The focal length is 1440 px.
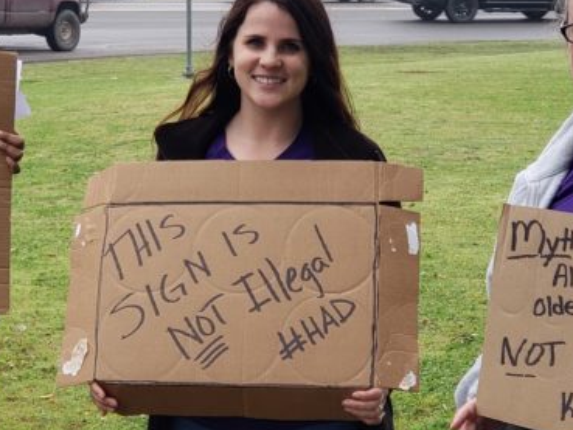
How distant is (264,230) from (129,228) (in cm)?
25

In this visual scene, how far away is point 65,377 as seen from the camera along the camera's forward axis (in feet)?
8.69

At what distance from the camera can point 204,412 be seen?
105 inches

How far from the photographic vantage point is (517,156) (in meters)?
10.6

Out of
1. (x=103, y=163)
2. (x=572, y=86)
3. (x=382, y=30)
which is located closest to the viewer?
(x=103, y=163)

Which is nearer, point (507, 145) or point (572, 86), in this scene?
point (507, 145)

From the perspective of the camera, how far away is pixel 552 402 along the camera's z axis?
238 centimetres

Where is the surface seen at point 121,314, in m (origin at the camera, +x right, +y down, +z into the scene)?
(-0.30, 0.18, 2.63)

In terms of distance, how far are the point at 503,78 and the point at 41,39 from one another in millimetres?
10313

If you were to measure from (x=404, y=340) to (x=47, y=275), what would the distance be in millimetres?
5296

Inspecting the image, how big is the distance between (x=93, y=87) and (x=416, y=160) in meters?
5.41

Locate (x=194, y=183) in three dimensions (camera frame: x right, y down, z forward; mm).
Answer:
(-171, -58, 2670)

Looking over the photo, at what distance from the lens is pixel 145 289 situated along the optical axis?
263 centimetres

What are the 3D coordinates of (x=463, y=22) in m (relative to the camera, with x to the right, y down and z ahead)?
(3.28, -3.57, 26.97)

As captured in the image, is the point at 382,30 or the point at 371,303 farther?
the point at 382,30

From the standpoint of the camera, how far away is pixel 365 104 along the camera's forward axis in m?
13.1

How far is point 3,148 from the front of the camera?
3.03 meters

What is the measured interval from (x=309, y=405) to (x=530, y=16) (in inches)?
1016

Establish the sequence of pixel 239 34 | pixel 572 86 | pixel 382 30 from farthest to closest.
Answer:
pixel 382 30 → pixel 572 86 → pixel 239 34

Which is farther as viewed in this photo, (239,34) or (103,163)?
(103,163)

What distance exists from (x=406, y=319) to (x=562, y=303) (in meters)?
0.33

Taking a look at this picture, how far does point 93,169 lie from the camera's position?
34.0 ft

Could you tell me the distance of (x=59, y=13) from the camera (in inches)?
798
